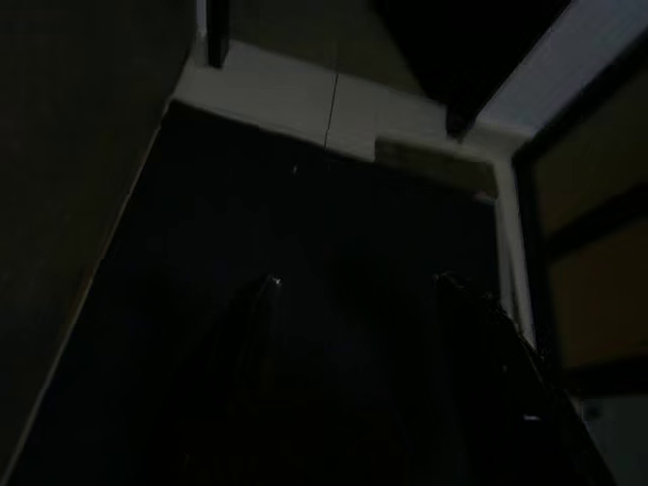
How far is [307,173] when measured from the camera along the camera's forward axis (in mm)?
1016

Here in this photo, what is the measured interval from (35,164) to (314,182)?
0.601 meters

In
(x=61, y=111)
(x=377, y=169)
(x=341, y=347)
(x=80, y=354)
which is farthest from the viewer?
(x=377, y=169)

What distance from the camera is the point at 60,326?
0.705 meters

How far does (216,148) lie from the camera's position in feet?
3.177

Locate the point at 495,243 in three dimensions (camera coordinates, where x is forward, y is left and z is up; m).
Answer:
(1.103, -0.451, -0.018)

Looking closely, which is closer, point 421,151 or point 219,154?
point 219,154

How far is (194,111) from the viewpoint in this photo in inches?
39.23

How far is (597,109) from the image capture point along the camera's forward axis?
0.995 meters

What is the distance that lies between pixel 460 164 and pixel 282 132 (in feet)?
1.709

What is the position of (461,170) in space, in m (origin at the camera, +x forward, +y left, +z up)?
(1.190, -0.387, 0.190)

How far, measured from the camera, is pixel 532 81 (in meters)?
1.022

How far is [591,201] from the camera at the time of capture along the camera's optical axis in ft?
3.121

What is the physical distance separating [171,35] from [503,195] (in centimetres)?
94.4

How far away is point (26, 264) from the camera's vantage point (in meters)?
0.551

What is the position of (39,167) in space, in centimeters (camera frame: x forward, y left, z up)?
(51.3, 35.4, 8.5)

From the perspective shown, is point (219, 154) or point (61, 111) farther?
point (219, 154)

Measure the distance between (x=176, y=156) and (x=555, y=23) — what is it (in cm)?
87.7

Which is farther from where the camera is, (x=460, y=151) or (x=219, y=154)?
(x=460, y=151)

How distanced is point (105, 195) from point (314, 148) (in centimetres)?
50.5

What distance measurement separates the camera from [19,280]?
548 millimetres

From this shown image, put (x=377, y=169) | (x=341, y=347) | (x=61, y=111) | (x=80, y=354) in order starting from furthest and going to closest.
(x=377, y=169) > (x=341, y=347) > (x=80, y=354) > (x=61, y=111)

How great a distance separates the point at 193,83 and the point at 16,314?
684mm
